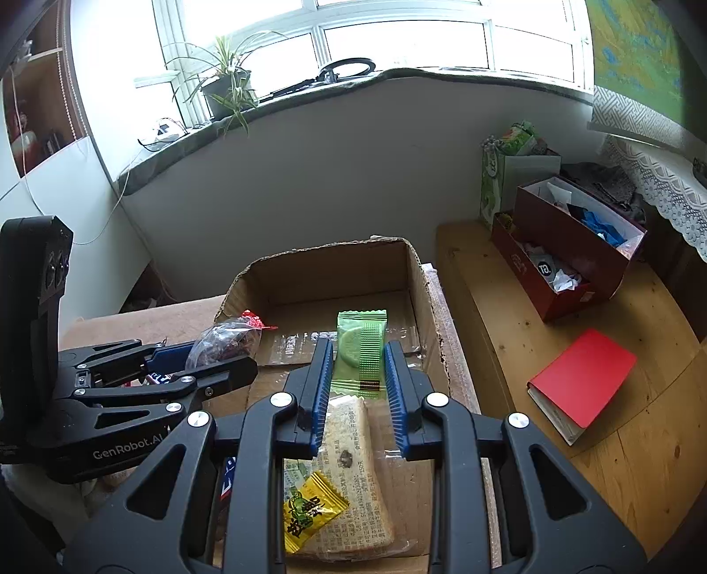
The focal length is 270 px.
Quick one: the surface at (282, 255) or the surface at (253, 254), which is farther out from the camera?
surface at (253, 254)

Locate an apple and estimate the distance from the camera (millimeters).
Not visible.

The bread-slice packet — depth, in millimeters? Just the number.
133

Work out how far the green wrapped biscuit is from the camera's viewpoint. (Unit: millimeters) Just the number.
125

